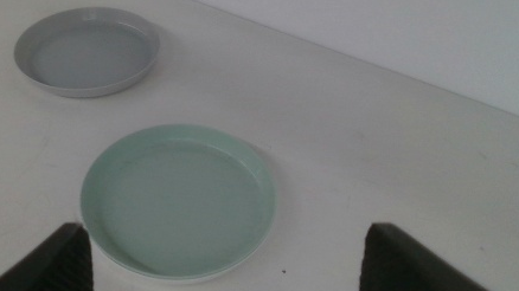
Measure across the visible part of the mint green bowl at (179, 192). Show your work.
True size ≈ 18.4 cm
Edge pixels: (81, 202), (274, 202)
Apparent size = 274 - 81 = 193 px
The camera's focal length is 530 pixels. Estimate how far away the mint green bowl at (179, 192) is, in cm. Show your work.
Distance = focal length × true size / apparent size = 530 × 18.4 / 193 = 50.5 cm
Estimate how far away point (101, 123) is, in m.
0.612
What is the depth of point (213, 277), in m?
0.465
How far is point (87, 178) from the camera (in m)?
0.522
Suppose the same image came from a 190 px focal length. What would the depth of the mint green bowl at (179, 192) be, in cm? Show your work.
Distance = focal length × true size / apparent size = 190 × 18.4 / 193 = 18.1 cm
